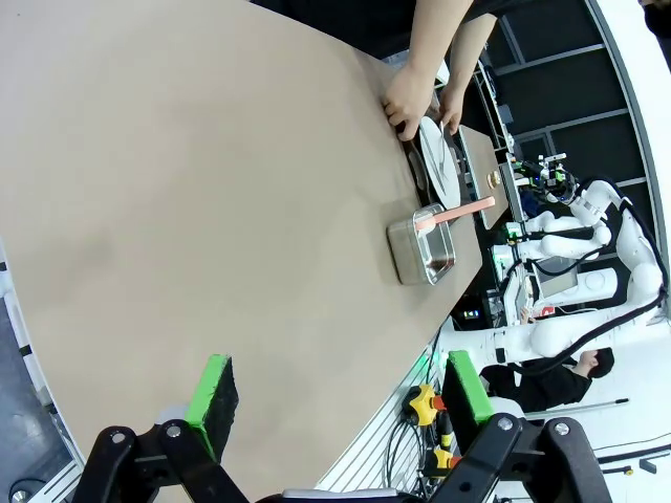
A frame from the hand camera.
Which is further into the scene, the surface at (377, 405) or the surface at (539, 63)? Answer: That's the surface at (539, 63).
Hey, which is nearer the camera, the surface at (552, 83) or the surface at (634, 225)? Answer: Pretty sure it's the surface at (634, 225).
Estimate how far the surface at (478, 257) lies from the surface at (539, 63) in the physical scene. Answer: About 14 ft.
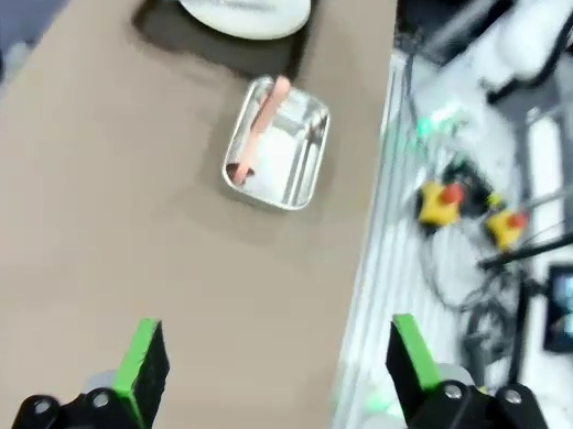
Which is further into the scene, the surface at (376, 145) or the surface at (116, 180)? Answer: That's the surface at (376, 145).
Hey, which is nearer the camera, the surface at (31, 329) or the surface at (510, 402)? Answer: Pretty sure it's the surface at (510, 402).
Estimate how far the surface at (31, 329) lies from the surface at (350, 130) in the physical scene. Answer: About 2 ft.
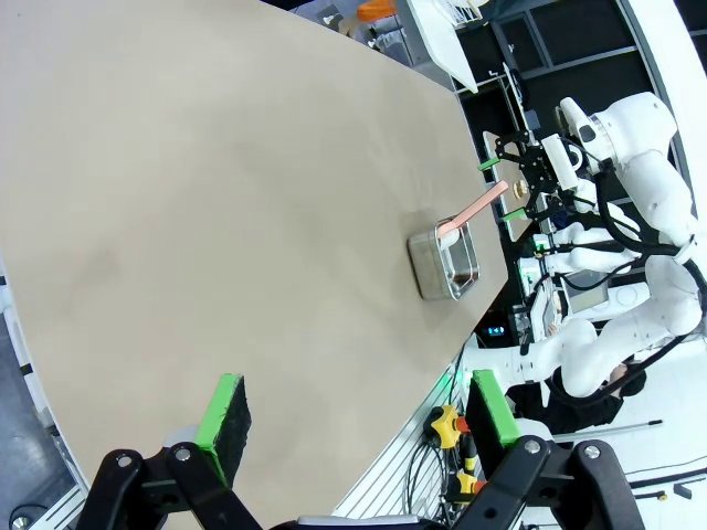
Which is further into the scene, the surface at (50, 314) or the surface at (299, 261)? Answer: That's the surface at (299, 261).
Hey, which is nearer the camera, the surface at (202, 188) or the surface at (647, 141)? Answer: Pretty sure it's the surface at (202, 188).
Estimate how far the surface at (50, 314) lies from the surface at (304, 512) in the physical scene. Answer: About 1 ft.
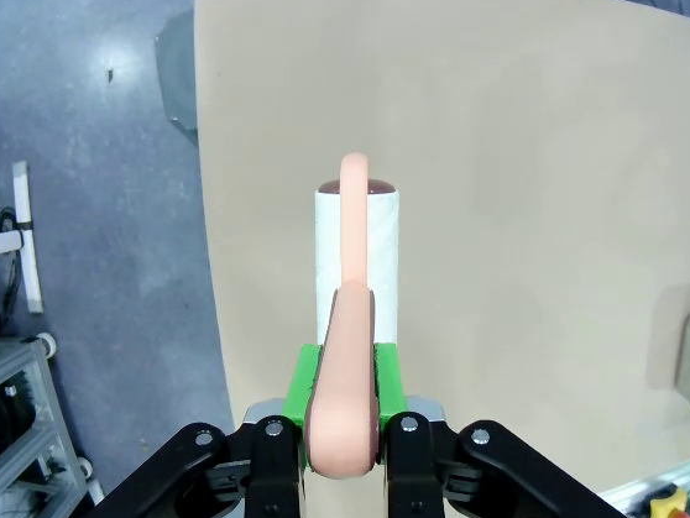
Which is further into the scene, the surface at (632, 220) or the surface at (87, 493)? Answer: That's the surface at (87, 493).
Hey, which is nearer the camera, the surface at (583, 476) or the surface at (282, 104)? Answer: Pretty sure it's the surface at (282, 104).
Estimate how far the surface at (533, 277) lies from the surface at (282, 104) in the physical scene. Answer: About 1 ft.
